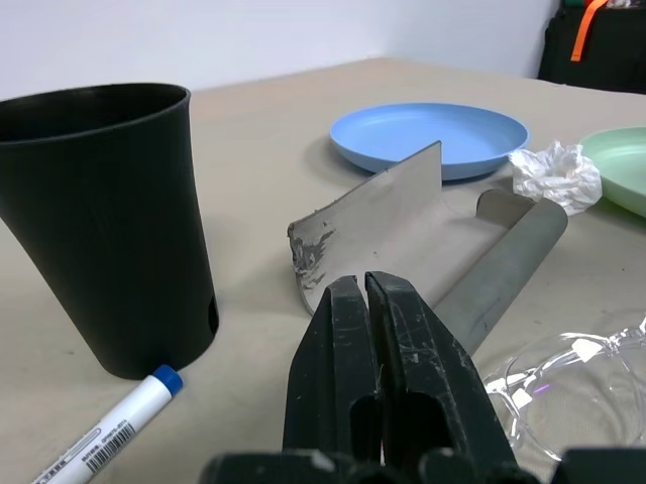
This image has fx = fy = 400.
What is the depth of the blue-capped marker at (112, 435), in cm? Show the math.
Real size: about 1.3 cm
Endpoints: (99, 421), (123, 447)
Apparent size = sqrt((123 - 99)^2 + (447 - 421)^2) = 35 px
Depth = focal length * real size / apparent size = 400 * 1.3 / 35 = 14.9 cm
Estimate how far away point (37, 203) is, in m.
0.11
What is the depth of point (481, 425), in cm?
6.0
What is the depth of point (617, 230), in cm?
26.2
